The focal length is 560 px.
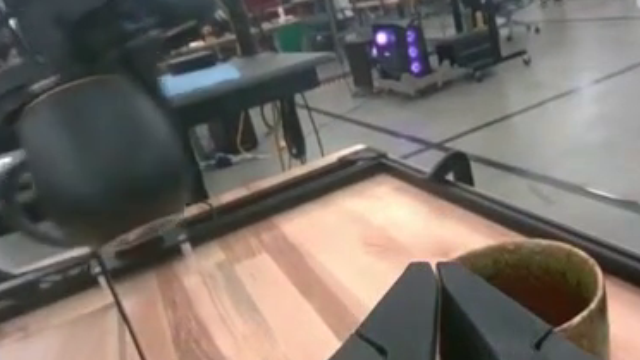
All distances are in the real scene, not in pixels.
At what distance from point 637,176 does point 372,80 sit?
343.1cm

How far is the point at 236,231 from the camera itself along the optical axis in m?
0.798

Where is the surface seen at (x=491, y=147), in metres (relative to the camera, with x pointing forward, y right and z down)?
(3.491, 1.101, -0.209)

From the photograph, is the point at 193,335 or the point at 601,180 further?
the point at 601,180

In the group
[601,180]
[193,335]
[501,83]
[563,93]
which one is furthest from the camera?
[501,83]

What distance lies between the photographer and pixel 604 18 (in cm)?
589.1

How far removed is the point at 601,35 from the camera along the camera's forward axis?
211.99 inches

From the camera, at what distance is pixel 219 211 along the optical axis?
0.855 metres

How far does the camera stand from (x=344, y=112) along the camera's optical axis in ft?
17.426

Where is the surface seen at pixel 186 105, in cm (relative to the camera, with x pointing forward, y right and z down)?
(114.3, -26.1, -14.7)

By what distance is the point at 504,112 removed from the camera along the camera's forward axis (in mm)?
4078

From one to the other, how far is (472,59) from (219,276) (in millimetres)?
5019

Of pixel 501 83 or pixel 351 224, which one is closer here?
pixel 351 224

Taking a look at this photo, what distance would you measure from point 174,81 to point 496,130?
285.3 centimetres

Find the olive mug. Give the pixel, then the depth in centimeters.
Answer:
[541, 286], 33.4 centimeters

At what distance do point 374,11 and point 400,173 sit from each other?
5.405 metres

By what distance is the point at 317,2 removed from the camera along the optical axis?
19.893ft

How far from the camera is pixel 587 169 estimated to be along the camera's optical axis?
282.3 cm
